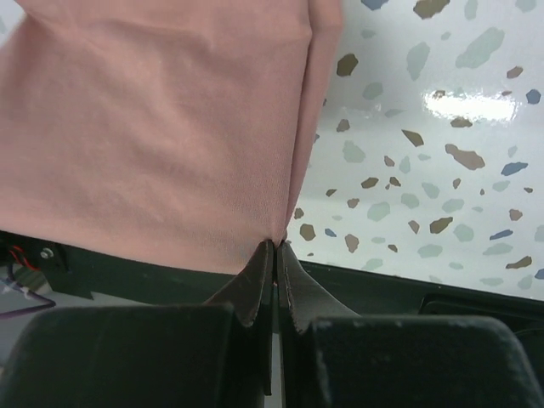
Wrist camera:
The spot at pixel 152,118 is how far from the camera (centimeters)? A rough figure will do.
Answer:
23 centimeters.
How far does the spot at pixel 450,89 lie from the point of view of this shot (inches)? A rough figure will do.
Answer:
9 inches.
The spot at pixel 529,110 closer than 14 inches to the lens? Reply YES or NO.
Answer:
YES.
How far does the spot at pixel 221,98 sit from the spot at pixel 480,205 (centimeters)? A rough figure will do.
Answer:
21 centimeters.
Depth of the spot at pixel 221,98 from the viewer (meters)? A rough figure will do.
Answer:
0.23 meters.
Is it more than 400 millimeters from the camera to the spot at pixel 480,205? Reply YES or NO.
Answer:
NO.
